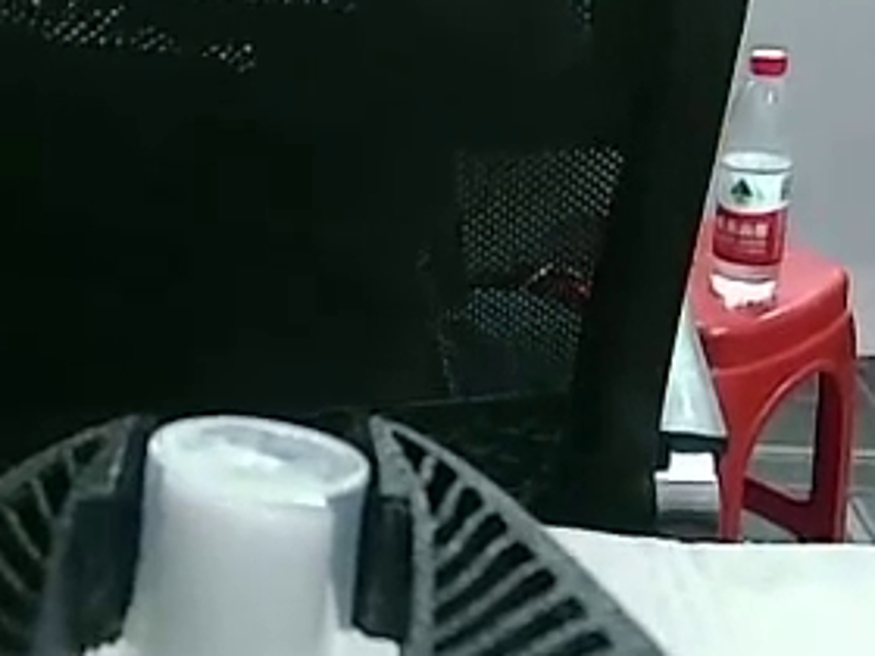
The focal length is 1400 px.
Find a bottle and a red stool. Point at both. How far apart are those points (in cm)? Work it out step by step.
Bottle: at (751, 179), depth ≈ 109.5 cm
Red stool: at (764, 348), depth ≈ 109.6 cm
Offset in the image plane ≈ 13.2 cm
Depth offset = 109.6 - 109.5 = 0.1 cm
Total distance = √(offset in the image plane² + depth offset²) = √(13.2² + 0.1²) = 13.2 cm
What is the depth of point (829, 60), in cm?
171.2
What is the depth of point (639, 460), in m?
0.57
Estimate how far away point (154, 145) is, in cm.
51.3
